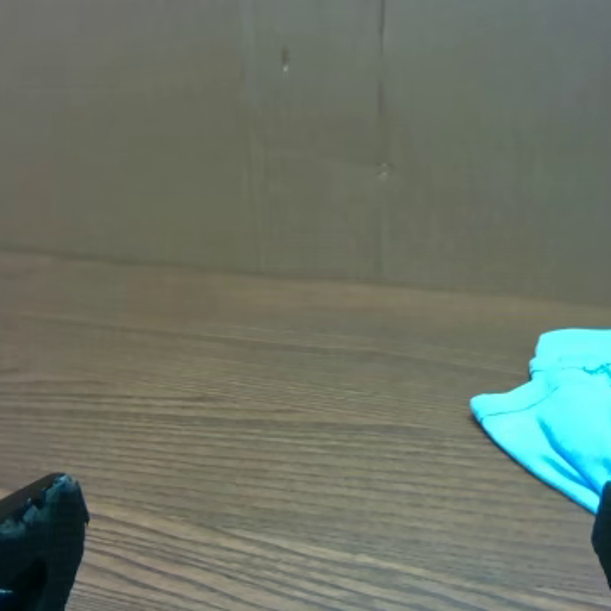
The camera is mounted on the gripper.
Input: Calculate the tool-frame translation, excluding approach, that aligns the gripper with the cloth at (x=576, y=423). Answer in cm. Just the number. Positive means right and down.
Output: [15.8, 15.6]
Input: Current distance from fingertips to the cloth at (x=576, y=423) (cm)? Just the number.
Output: 32.1
